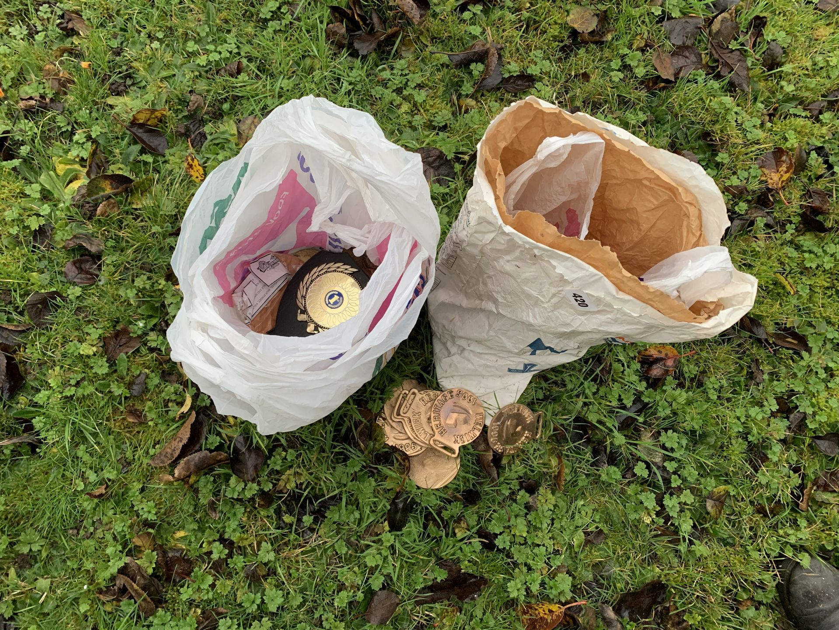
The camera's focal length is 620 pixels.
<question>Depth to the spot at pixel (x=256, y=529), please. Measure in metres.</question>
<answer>0.593m.</answer>
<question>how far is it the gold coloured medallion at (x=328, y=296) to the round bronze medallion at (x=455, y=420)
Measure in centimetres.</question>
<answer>16.5cm.</answer>
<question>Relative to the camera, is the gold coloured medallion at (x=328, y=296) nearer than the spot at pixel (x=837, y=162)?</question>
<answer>Yes.</answer>
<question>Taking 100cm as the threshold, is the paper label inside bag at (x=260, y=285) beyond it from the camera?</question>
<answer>No.</answer>
